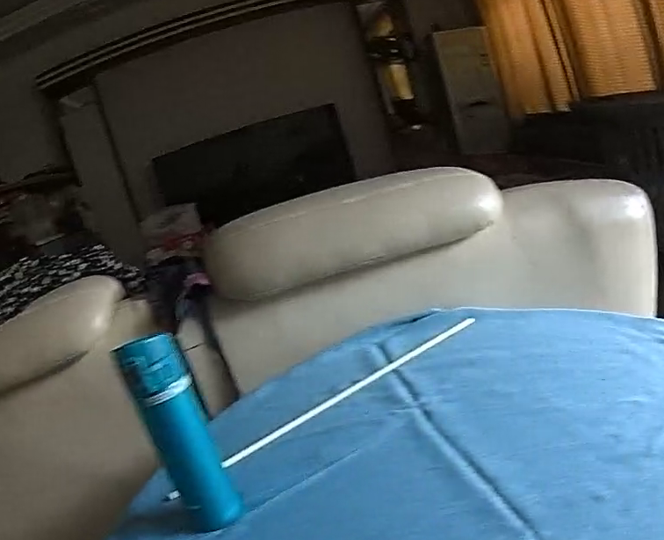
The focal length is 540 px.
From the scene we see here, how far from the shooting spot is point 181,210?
3.113m

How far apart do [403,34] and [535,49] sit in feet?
4.347

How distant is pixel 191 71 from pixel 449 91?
7.350ft

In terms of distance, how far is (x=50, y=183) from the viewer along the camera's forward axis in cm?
367.5

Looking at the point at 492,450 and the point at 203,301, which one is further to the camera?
the point at 203,301

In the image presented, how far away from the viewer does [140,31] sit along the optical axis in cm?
433.6

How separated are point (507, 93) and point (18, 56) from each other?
14.335 ft

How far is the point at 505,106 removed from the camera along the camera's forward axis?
14.880 ft

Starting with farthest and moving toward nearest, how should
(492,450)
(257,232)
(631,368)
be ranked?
(257,232) > (631,368) > (492,450)

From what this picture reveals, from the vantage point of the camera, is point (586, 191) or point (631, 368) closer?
point (631, 368)

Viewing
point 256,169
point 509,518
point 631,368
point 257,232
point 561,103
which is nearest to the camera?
point 509,518

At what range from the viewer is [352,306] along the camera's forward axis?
3.065ft

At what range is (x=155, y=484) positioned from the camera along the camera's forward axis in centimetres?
65.1

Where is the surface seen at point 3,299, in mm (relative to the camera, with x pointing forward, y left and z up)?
(867, 603, -20)

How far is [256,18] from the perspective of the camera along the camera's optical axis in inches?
178.27

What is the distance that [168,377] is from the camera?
49.5cm

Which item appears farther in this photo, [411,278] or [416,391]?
[411,278]

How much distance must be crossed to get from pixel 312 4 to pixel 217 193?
1.969m

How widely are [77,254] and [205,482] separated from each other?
2.157 feet

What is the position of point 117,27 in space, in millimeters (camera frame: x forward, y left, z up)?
(4299, 1874, 2307)

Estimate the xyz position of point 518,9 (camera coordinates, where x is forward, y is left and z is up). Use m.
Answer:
(3.801, -1.431, 2.171)

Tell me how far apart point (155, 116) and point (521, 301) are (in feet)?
14.236

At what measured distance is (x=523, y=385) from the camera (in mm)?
657
